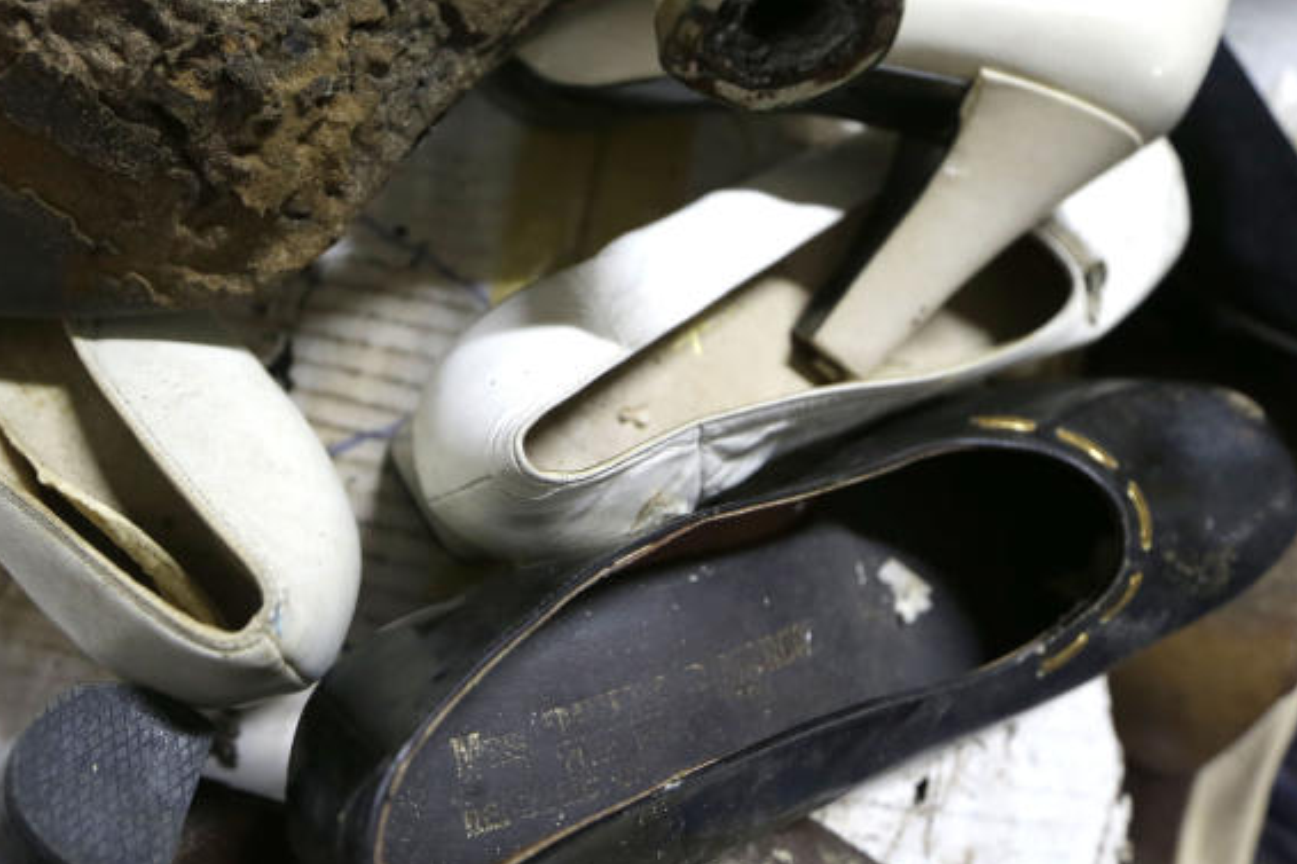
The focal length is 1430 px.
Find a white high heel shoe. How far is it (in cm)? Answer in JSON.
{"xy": [308, 24], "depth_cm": 25.3}
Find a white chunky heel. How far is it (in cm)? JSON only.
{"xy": [1032, 92], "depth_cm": 27.9}
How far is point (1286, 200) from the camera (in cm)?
33.2
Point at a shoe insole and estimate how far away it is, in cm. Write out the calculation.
Position in the image: (748, 649)
Endpoints: (390, 814), (1098, 491)
Size in the image = √((1098 - 390)² + (814 - 491)²) = 778 px
Physical size ≈ 17.3 cm
Depth = focal length × physical size / size in the image = 1430 × 17.3 / 778 = 31.8 cm
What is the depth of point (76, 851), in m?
0.242
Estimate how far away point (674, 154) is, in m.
0.363
